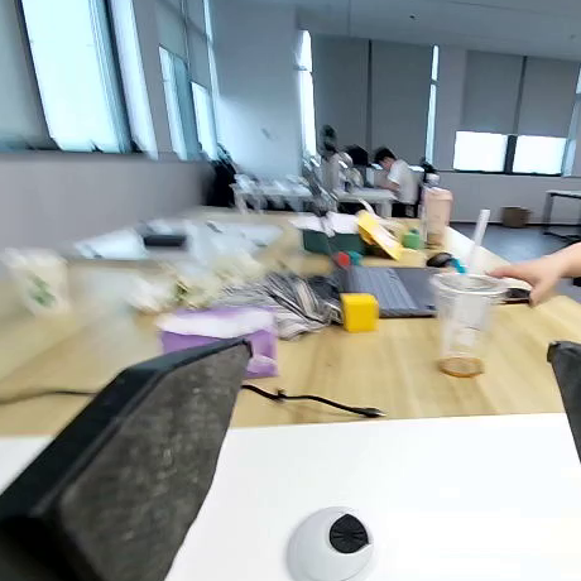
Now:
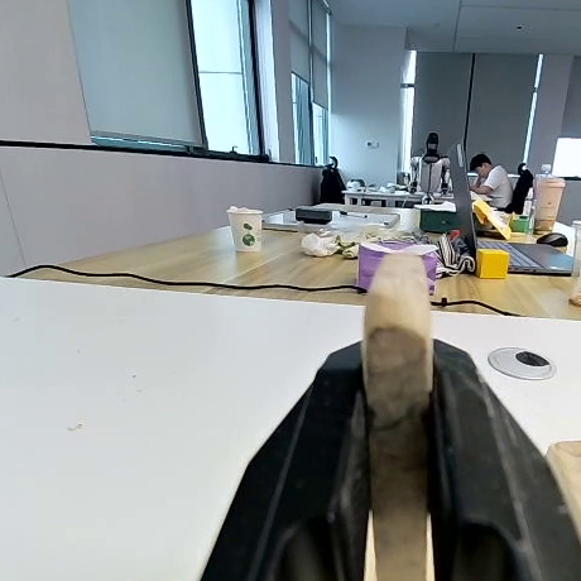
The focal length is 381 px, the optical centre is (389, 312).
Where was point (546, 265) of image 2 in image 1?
[424, 304]
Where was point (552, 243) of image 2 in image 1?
[442, 265]
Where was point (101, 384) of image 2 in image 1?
out of view
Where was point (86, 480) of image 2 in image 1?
out of view
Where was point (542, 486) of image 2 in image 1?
on the gripper
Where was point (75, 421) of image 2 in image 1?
out of view
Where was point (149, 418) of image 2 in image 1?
out of view
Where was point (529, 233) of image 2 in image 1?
[422, 248]
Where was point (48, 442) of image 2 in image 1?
out of view
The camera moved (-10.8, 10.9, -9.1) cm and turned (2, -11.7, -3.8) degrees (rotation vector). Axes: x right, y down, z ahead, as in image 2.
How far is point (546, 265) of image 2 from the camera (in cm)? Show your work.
Same point in image 1: (424, 304)
Lens distortion: small
Without the rotation = (424, 304) rotated by (-2, 11.7, 3.8) degrees = (505, 322)
Disparity in y = 322 − 265 = 57 px
Pixels from centre = 322 − 312 = 10 px
Depth = (focal length × move down − pixels from centre × move ahead) / disparity = (381 × 10.9 − 10 × (-9.1)) / 57 = (4152.9 − (-91)) / 57 = 4243.9 / 57 = 74.5 cm
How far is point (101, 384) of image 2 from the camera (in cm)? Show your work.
Same point in image 1: out of view, so can't triangulate
Depth by eye ≈ 27.1 cm
